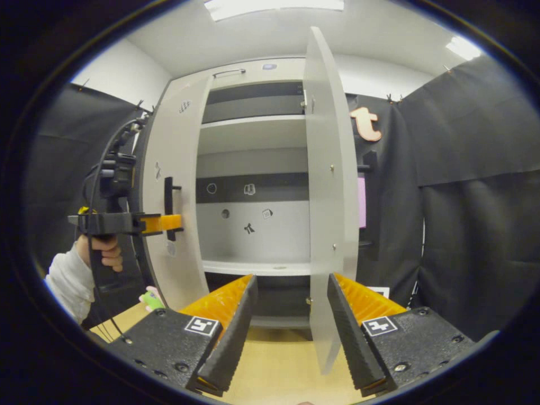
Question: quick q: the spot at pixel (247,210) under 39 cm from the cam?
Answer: no

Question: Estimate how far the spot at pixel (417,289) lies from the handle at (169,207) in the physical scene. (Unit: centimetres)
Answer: approx. 145.7 cm

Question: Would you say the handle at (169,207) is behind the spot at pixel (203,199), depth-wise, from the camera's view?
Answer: no

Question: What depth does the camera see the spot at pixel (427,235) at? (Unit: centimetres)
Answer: approx. 73.7 cm

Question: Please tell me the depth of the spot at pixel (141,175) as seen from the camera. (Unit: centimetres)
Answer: approx. 43.9 cm

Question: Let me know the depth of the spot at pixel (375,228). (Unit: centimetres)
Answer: approx. 17.7 cm

